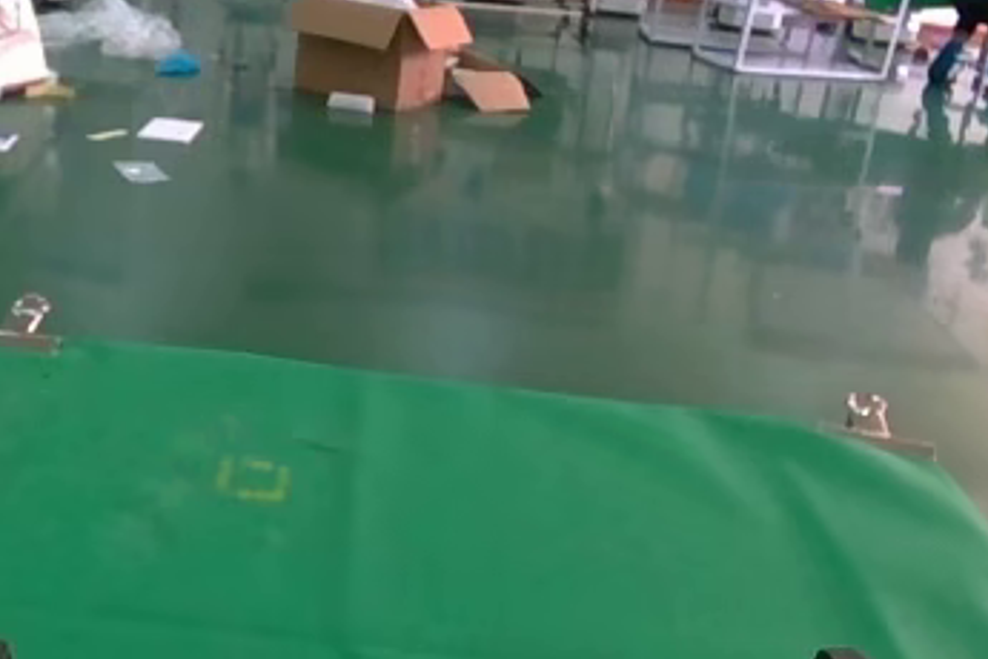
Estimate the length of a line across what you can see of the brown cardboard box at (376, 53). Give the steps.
Actual span ~ 57.6 cm
Edge pixels: (298, 44), (446, 61)
Apparent span = sqrt((446 - 298)**2 + (61 - 44)**2) = 149 px
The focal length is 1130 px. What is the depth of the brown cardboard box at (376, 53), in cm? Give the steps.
Depth = focal length * actual span / apparent span = 1130 * 57.6 / 149 = 436.8 cm
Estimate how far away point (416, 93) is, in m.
4.371
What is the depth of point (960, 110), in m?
5.562
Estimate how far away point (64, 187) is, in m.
3.371
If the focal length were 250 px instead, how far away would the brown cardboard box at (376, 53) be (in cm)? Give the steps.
Depth = focal length * actual span / apparent span = 250 * 57.6 / 149 = 96.6 cm
